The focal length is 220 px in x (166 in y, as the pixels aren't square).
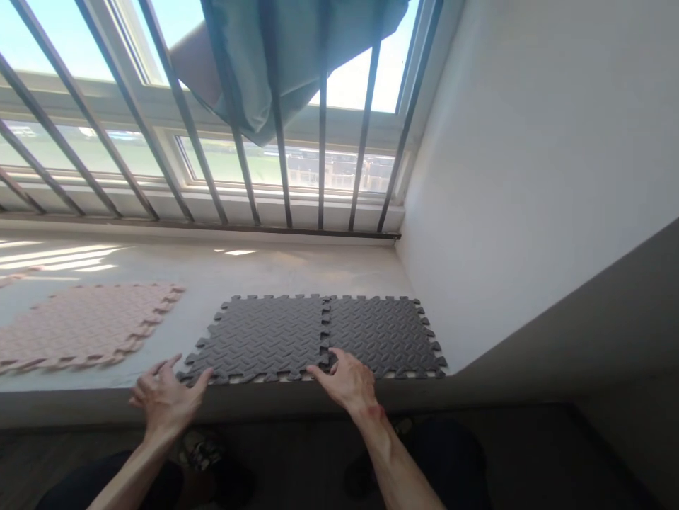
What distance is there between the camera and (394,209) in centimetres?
91.0

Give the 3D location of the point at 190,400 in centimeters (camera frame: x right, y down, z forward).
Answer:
(-25.0, 32.6, 38.7)

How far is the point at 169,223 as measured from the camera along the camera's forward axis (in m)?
0.93

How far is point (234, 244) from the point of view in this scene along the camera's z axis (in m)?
1.02

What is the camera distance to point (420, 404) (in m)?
0.68

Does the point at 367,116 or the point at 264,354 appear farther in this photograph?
the point at 367,116

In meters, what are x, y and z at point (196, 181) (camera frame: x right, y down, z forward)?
(-0.566, -0.385, 0.940)

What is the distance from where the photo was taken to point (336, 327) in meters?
0.59

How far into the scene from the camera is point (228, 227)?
0.92 m

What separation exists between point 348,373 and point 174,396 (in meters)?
0.30

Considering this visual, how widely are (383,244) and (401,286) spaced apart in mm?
331

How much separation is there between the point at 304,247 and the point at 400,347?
2.115 ft

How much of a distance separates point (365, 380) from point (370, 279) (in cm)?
44.3

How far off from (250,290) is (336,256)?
36.7 centimetres

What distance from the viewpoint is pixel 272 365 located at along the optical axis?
49.1cm

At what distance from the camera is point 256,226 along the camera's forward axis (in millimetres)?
925

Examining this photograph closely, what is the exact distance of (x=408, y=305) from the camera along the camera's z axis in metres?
0.68

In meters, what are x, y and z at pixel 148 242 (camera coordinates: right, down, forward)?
(-0.824, -0.072, 1.034)

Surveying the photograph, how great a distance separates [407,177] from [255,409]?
136.0 cm
